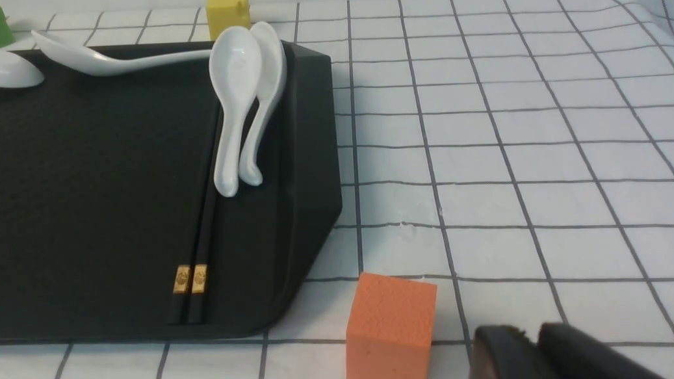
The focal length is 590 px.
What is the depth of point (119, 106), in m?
0.454
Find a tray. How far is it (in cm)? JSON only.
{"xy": [23, 199], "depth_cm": 37.9}
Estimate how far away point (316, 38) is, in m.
0.524
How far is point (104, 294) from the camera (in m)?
0.313
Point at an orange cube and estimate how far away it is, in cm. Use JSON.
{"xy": [390, 331], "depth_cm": 24.3}
